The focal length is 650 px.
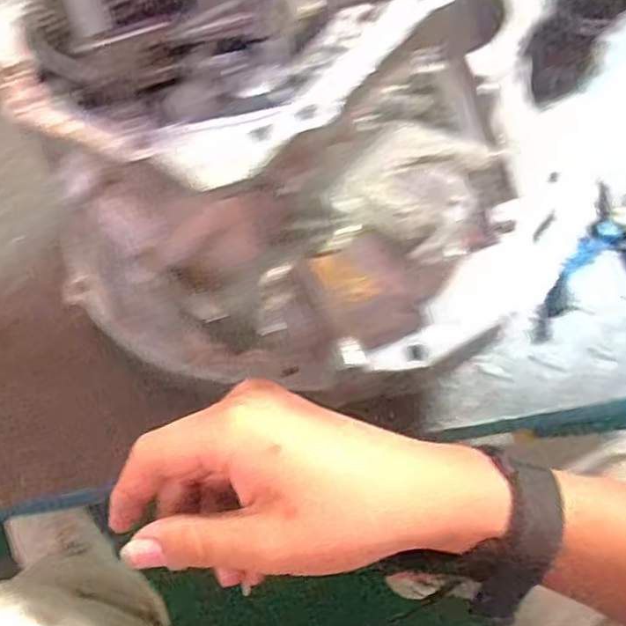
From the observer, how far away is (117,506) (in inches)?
11.05

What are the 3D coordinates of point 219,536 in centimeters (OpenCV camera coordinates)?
(-3.9, 9.2, 25.2)

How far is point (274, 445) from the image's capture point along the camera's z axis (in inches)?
9.98

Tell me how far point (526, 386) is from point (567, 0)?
0.324 metres

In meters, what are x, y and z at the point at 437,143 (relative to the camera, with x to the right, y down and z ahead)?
(0.043, -0.062, 0.282)

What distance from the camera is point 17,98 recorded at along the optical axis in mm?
324

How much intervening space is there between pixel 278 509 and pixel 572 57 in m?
0.528

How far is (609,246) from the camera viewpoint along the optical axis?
1.832 ft

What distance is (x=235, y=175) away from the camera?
28.3 centimetres

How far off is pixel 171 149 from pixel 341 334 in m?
0.152

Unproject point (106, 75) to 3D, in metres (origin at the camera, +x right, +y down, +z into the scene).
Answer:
(-0.100, -0.107, 0.314)

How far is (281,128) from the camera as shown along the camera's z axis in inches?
11.59

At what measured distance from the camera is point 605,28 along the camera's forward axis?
0.630 metres

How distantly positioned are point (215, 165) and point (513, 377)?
1.000 feet

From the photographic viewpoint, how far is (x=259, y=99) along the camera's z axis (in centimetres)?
30.7

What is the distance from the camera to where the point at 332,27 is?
33.9 cm
